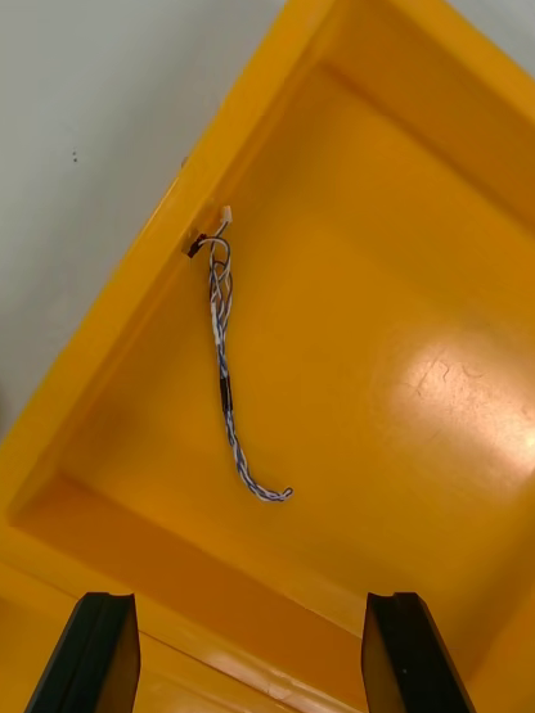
Q1. Camera distance of pixel [179, 208]?
A1. about 8.4 inches

Q2. camera to pixel [463, 43] distance pls
A2. about 8.8 inches

Q3. Looking at this photo, is pixel [247, 176] farther from the camera than pixel [484, 631]?
A3. no

Q4. Tell me how far into the scene pixel [226, 607] sits, measured from the camera.
A4. about 10.4 inches

Q5. How far away from the viewer does pixel [28, 352] sit?
A5. about 10.7 inches

